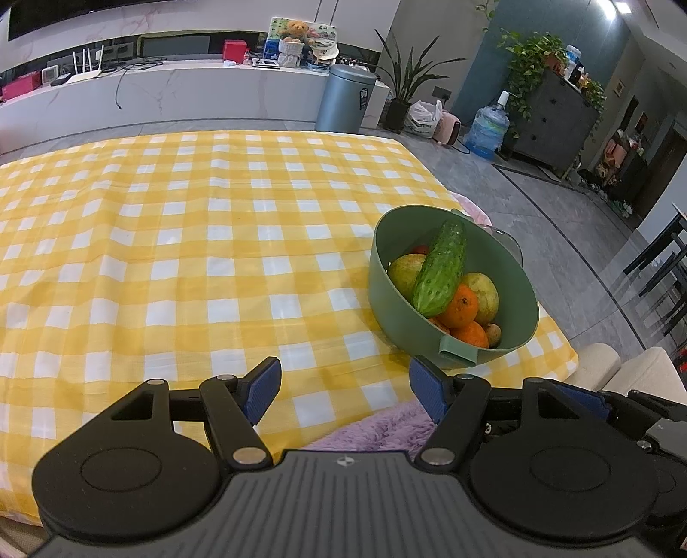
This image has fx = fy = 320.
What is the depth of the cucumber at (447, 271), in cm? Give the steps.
Real size ≈ 3.5 cm
Opposite edges: (424, 261), (461, 278)
Size in pixels = √((461 - 424)² + (278 - 261)²) = 41 px
Depth = focal length × real size / size in pixels = 320 × 3.5 / 41 = 27.3 cm
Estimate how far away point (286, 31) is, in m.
1.38
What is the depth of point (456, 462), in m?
0.06
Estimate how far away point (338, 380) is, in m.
0.27
